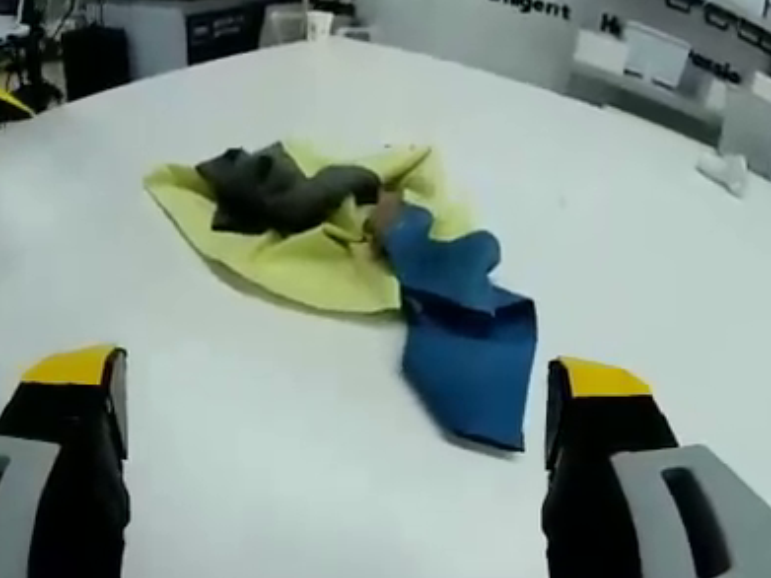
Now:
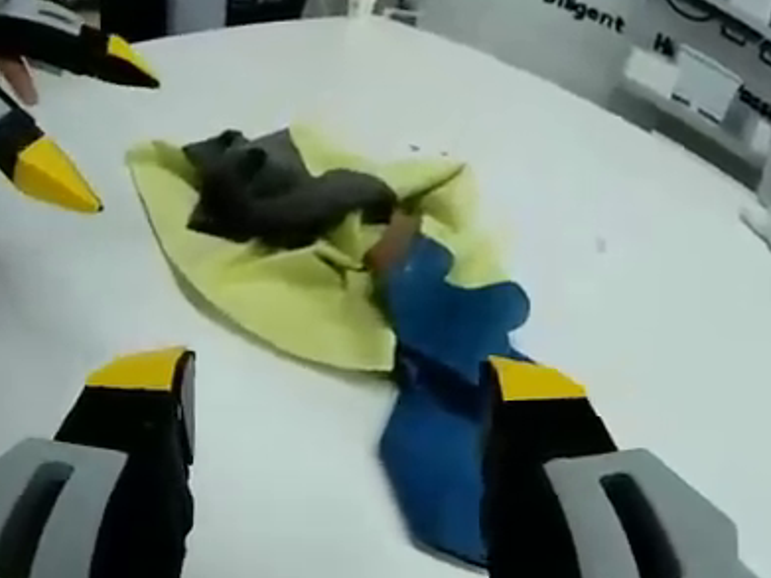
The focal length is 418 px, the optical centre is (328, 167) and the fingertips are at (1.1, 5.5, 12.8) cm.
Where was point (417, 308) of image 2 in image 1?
[411, 258]
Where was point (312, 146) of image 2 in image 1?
[303, 153]
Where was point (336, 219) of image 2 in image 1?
[334, 205]
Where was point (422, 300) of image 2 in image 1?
[414, 252]
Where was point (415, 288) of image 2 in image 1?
[406, 244]
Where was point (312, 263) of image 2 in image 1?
[322, 240]
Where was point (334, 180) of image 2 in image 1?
[327, 175]
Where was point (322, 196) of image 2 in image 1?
[319, 188]
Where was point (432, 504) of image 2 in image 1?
[453, 402]
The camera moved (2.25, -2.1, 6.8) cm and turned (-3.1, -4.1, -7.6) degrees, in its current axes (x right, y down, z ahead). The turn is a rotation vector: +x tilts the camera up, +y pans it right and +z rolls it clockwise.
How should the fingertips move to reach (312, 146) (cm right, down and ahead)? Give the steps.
Same point in image 1: (303, 153)
Lens distortion: small
Without the rotation = (303, 153) rotated by (3.1, 4.1, 7.6) degrees = (336, 129)
Shift in x = 336 − 312 = 24 px
Pixels from centre = 336 − 328 = 8 px
Depth = (focal length × move right − pixels from centre × move ahead) / shift = (418 × 2.25 − 8 × 6.8) / 24 = (940.5 − 54.4) / 24 = 886.1 / 24 = 36.9 cm
Right of the camera = (x − centre x) × depth / focal length = (312 − 328) × 36.9 / 418 = -1.4 cm
Down from the camera = (y − centre y) × depth / focal length = (146 − 167) × 36.9 / 418 = -1.9 cm
Offset = (right, down, depth) − fingertips = (-1.4, -1.9, 36.9) − (1.1, 5.5, 12.8) = (-2.5, -7.4, 24.1) cm
Between the fingers? no
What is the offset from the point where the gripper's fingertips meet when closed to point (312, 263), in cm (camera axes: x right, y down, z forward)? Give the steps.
Same point in image 1: (322, 240)
Lens distortion: small
Without the rotation = (322, 240) rotated by (3.1, 4.1, 7.6) degrees = (344, 218)
Shift in y = 218 − 263 = -45 px
Pixels from centre = 218 − 167 = 51 px
Depth = (focal length × move down − pixels from centre × move ahead) / shift = (418 × (-2.1) − 51 × 6.8) / (-45) = (-877.8 − 346.8) / (-45) = -1224.6 / (-45) = 27.2 cm
Right of the camera = (x − centre x) × depth / focal length = (312 − 328) × 27.2 / 418 = -1.0 cm
Down from the camera = (y − centre y) × depth / focal length = (263 − 167) × 27.2 / 418 = 6.2 cm
Offset = (right, down, depth) − fingertips = (-1.0, 6.2, 27.2) − (1.1, 5.5, 12.8) = (-2.1, 0.7, 14.4) cm
Between the fingers? no
